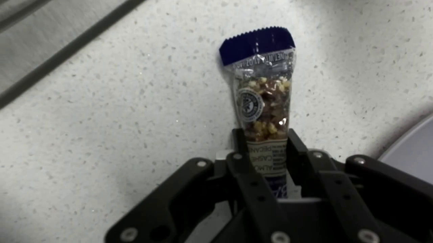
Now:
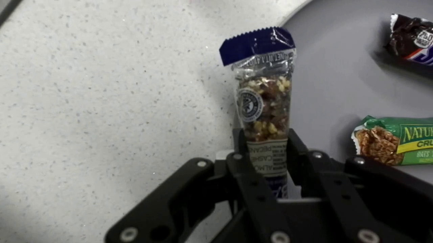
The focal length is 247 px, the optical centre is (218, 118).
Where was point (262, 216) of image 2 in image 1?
on the gripper
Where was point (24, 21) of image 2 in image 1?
[118, 43]
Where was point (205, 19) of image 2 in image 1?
[338, 82]
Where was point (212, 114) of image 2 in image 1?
hidden
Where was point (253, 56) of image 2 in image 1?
moved
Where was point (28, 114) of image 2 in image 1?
[94, 152]
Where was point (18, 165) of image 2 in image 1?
[66, 208]
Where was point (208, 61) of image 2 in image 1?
[327, 130]
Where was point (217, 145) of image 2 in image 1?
hidden
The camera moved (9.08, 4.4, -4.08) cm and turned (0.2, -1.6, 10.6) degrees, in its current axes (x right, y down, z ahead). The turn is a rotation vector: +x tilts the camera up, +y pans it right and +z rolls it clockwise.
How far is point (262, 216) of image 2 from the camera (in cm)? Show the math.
Match in image 1: it moves with the camera, so can't triangulate
Estimated depth ≈ 7.8 cm
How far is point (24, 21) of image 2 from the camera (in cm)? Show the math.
Match in image 1: (118, 43)
Lens distortion: small
Corrected for the turn = (118, 43) rotated by (-0.2, 1.6, -10.6) degrees = (114, 64)
Disparity in x = 114 − 24 = 90 px
Pixels from centre = 114 − 218 = -104 px
Depth = (focal length × move right − pixels from centre × move ahead) / disparity = (247 × 9.08 − (-104) × (-4.08)) / 90 = (2242.76 − 424.32) / 90 = 1818.44 / 90 = 20.2 cm
